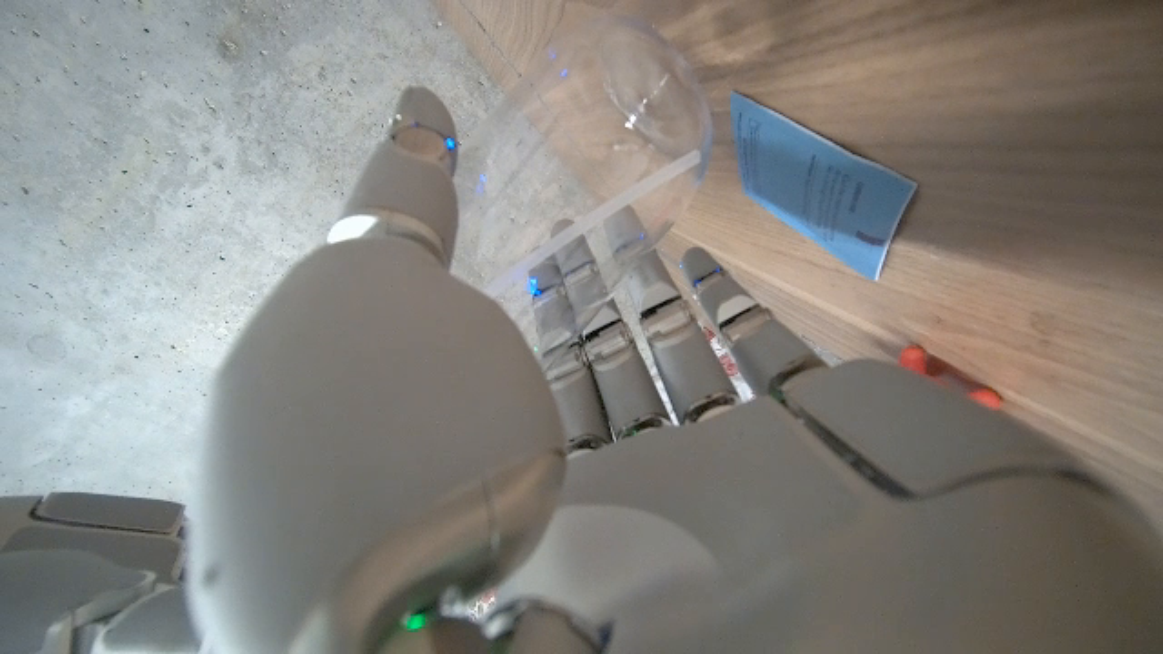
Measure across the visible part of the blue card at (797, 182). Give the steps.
Physical span ≈ 7.4 cm
Edge pixels: (736, 151), (893, 231)
Span in the image = √((893 − 736)² + (231 − 151)²) = 176 px
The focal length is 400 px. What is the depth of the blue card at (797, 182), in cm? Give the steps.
Distance = focal length × physical span ÷ span in the image = 400 × 7.4 ÷ 176 = 16.8 cm
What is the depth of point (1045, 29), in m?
0.076
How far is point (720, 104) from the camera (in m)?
0.181
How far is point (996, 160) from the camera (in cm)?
10.1
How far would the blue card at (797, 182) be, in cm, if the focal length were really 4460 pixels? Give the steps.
Distance = focal length × physical span ÷ span in the image = 4460 × 7.4 ÷ 176 = 187.5 cm
